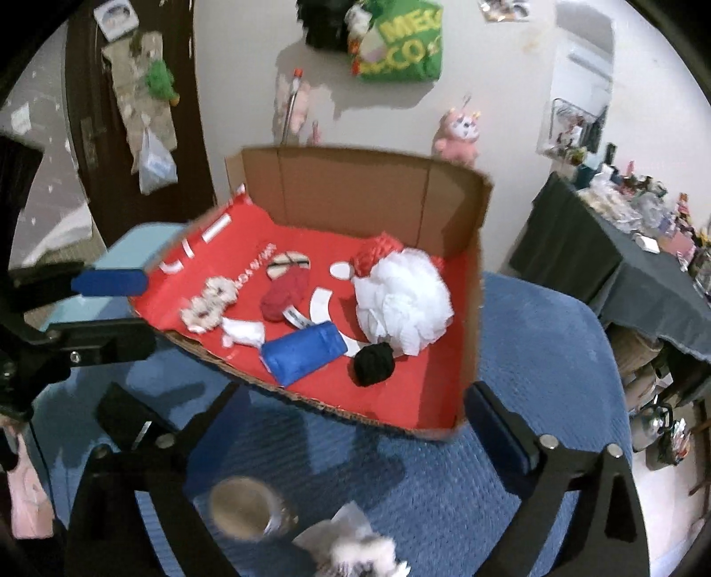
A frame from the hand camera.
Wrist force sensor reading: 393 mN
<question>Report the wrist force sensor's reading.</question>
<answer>The wrist force sensor reads 393 mN.</answer>
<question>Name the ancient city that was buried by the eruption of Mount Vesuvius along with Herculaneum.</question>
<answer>Pompeii</answer>
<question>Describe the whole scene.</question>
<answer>A shallow cardboard container with a red interior sits on a blue textured cover and holds an assortment of small soft items. Black gripper parts frame the view. Behind it are a pale wall with hanging items, a dark door and a cluttered table with a dark cover.</answer>
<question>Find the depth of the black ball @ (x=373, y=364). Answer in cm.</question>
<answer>around 22.4 centimeters</answer>
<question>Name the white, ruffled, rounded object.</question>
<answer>A mesh bath puff</answer>
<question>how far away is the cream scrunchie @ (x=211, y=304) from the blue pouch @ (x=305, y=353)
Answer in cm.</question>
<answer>around 12.8 centimeters</answer>
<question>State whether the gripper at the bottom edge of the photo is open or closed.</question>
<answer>Open</answer>
